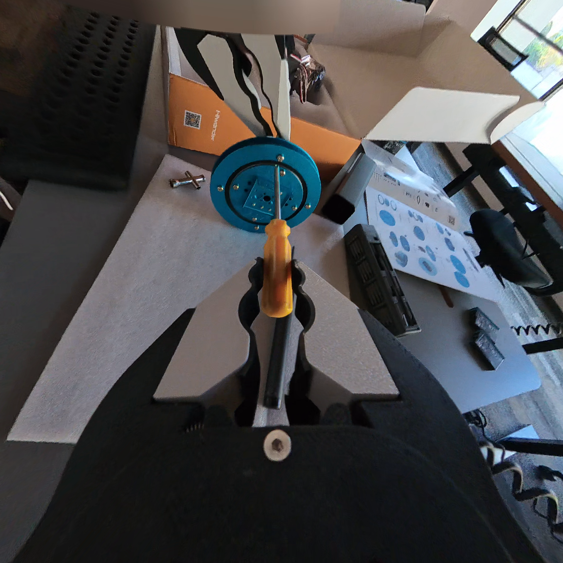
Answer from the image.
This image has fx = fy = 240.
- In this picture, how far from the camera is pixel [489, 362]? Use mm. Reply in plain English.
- Seen from the camera, pixel [489, 362] lies at a depth of 382 mm.
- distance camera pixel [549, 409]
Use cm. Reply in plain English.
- The camera is separated from pixel [549, 409] by 156.4 cm.
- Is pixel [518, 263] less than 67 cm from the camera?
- no
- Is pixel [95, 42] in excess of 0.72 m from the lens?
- no
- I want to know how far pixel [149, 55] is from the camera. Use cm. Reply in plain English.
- The z-distance from the camera to pixel [149, 55] is 38.0 cm.
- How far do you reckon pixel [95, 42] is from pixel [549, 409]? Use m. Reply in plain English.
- From pixel [95, 42] to pixel [549, 409] it is 2.654 m.
